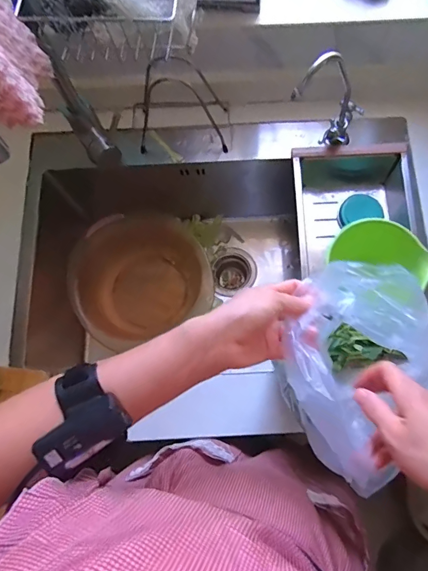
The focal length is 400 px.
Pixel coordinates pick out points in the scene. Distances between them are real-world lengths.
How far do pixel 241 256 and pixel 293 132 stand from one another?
27.4cm

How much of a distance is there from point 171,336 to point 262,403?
0.921 ft

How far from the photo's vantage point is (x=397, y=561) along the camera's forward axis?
106.9cm

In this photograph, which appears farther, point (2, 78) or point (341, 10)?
point (341, 10)

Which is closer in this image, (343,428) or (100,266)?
(343,428)

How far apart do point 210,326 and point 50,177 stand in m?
0.528

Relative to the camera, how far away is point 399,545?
3.577ft

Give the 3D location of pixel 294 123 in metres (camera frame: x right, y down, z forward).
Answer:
(0.151, -0.296, 0.738)

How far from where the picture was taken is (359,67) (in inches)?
27.20

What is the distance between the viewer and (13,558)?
0.710 feet

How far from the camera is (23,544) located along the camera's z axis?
0.227 meters

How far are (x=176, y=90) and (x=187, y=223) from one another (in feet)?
0.854

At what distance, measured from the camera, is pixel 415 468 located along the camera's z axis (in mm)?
303

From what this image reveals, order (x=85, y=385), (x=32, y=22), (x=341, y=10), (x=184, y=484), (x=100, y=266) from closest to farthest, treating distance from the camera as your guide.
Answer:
(x=85, y=385) → (x=184, y=484) → (x=32, y=22) → (x=341, y=10) → (x=100, y=266)

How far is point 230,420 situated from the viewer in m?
0.594

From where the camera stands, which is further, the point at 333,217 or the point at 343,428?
the point at 333,217

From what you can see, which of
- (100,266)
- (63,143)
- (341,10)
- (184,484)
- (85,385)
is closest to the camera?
(85,385)

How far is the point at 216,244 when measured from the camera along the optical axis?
893 mm

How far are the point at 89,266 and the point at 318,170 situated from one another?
0.491m

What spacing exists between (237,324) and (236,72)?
496 millimetres

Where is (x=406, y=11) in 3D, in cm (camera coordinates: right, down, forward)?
(29.7, -42.0, 60.8)

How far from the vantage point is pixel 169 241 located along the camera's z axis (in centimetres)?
85.7

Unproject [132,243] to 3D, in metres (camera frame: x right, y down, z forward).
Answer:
(-0.166, -0.084, 0.852)
